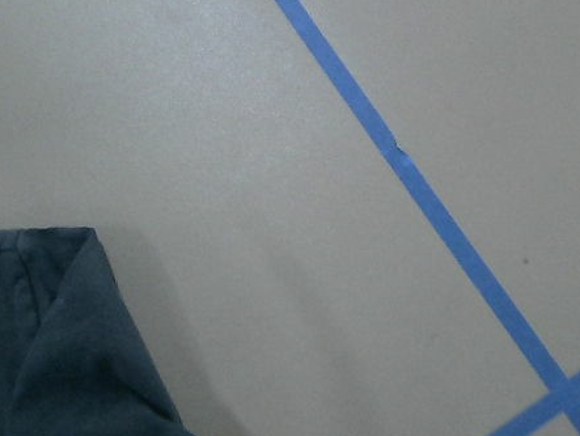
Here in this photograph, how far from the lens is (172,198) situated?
0.939 feet

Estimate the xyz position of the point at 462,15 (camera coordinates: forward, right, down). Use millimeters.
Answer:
(304, 85, -100)

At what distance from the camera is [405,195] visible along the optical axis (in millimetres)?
287

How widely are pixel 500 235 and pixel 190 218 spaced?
14.4 centimetres

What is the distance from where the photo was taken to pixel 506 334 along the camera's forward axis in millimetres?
275

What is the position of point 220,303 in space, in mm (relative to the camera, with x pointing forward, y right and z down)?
(277, -32, 39)

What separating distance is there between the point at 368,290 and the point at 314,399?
0.055m

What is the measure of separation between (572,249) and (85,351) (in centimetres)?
22.4

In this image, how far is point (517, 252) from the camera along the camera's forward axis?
0.282 metres

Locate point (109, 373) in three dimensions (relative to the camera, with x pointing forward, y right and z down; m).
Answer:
(0.259, -0.078, 0.068)

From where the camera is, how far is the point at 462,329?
0.275 metres

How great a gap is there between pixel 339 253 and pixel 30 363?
14.7cm

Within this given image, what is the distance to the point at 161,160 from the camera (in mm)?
289

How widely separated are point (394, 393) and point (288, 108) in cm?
14.2

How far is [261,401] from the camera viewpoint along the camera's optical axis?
10.59 inches

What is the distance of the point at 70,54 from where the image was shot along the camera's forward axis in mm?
299

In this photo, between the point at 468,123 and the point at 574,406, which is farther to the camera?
the point at 468,123

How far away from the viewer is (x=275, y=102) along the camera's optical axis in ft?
0.968

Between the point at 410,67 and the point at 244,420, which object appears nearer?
the point at 244,420

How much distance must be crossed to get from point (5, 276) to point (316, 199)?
5.87 inches

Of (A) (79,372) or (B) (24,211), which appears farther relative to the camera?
(B) (24,211)
